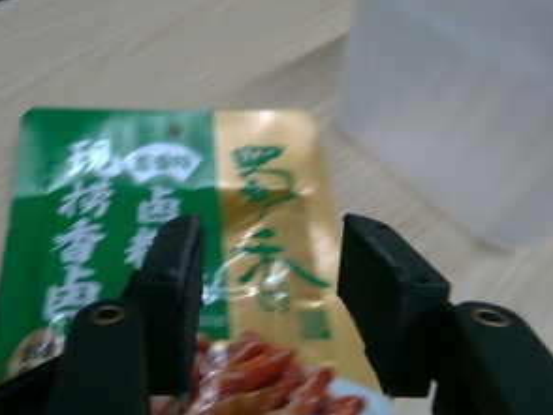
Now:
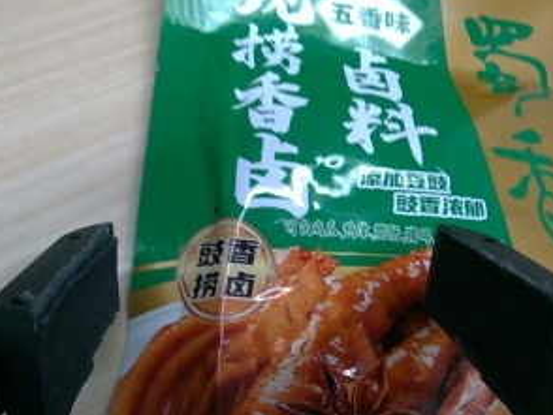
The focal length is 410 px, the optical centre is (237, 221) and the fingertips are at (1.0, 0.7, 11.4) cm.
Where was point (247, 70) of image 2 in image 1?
[66, 219]
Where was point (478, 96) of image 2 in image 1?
[235, 208]
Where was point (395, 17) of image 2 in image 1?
[181, 158]
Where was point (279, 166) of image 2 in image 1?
[77, 287]
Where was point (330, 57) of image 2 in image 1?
[131, 197]
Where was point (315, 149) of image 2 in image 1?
[105, 270]
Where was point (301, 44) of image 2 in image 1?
[113, 189]
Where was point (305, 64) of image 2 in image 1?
[111, 206]
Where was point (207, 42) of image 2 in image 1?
[43, 202]
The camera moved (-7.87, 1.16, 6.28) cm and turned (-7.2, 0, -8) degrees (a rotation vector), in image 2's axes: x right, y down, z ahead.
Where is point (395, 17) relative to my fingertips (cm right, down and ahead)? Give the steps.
Match in image 1: (181, 158)
Lens distortion: small
With the camera's turn undone = (181, 158) rotated by (7.2, 0, 8) degrees = (193, 97)
Shift in x = 193 − 395 = -202 px
Pixels from centre = 193 − 237 = -44 px
Depth = (focal length × move right − pixels from centre × move ahead) ÷ shift = (410 × (-7.87) − (-44) × 6.28) ÷ (-202) = (-3226.7 − (-276.32)) ÷ (-202) = -2950.38 ÷ (-202) = 14.6 cm
Right of the camera ≈ 5.7 cm
Down from the camera ≈ -7.4 cm
From the fingertips = (right, down, depth) − fingertips = (5.7, -7.4, 14.6) − (1.0, 0.7, 11.4) = (4.7, -8.1, 3.2) cm
Would closing now pinch that exact spot? no
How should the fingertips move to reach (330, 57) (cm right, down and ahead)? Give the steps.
Match in image 1: (131, 197)
Lens distortion: small
With the camera's turn undone = (131, 197) rotated by (7.2, 0, 8) degrees = (137, 130)
Shift in x = 137 − 330 = -193 px
Pixels from centre = 137 − 237 = -100 px
Depth = (focal length × move right − pixels from centre × move ahead) ÷ shift = (410 × (-7.87) − (-100) × 6.28) ÷ (-193) = (-3226.7 − (-628)) ÷ (-193) = -2598.7 ÷ (-193) = 13.5 cm
Right of the camera = (x − centre x) × depth ÷ focal length = (330 − 237) × 13.5 ÷ 410 = 3.1 cm
Down from the camera = (y − centre y) × depth ÷ focal length = (57 − 221) × 13.5 ÷ 410 = -5.4 cm
From the fingertips = (right, down, depth) − fingertips = (3.1, -5.4, 13.5) − (1.0, 0.7, 11.4) = (2.1, -6.1, 2.1) cm
Would closing now pinch that exact spot? no
